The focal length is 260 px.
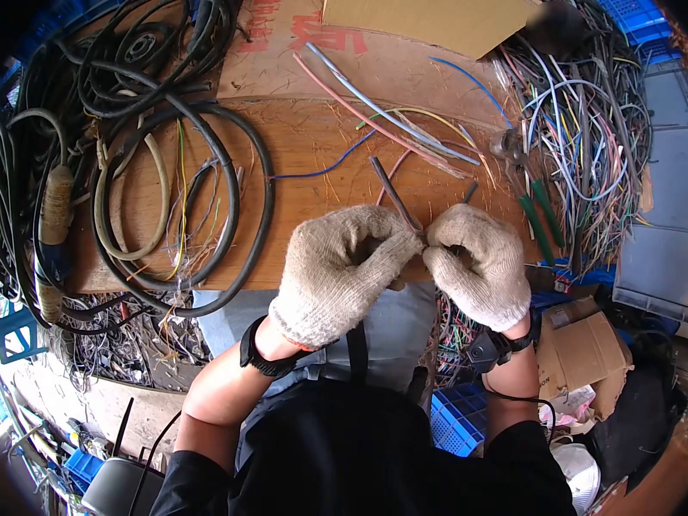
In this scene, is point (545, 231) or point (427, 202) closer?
point (427, 202)

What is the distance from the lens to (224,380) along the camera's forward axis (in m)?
0.241

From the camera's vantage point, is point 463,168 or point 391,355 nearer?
point 463,168

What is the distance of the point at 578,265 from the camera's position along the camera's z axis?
1.053 feet

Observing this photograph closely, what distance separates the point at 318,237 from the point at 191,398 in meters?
0.271

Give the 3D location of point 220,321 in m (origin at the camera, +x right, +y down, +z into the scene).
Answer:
(-0.201, 0.102, 0.388)

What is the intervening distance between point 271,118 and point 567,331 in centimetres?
112.2

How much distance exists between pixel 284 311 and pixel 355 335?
237 mm

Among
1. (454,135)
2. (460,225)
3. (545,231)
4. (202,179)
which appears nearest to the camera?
(460,225)

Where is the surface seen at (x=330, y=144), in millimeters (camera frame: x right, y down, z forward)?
(-14, -110, 239)

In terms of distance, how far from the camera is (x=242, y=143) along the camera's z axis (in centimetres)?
22.4

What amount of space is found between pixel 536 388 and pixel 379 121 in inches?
16.32

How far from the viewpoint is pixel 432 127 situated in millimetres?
254

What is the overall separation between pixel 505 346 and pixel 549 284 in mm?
1390

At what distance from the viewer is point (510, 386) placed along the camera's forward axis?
278 mm

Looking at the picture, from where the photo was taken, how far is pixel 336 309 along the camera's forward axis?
182 mm

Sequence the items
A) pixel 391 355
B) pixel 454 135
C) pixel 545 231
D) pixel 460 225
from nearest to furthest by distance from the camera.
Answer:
pixel 460 225
pixel 454 135
pixel 545 231
pixel 391 355

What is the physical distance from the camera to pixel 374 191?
0.252m

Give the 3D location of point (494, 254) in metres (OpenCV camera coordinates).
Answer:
(0.115, -0.003, 0.180)

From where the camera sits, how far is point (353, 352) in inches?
15.79

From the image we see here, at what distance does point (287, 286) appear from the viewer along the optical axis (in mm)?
194

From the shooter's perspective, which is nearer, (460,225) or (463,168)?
(460,225)

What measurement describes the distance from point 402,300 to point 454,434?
773mm
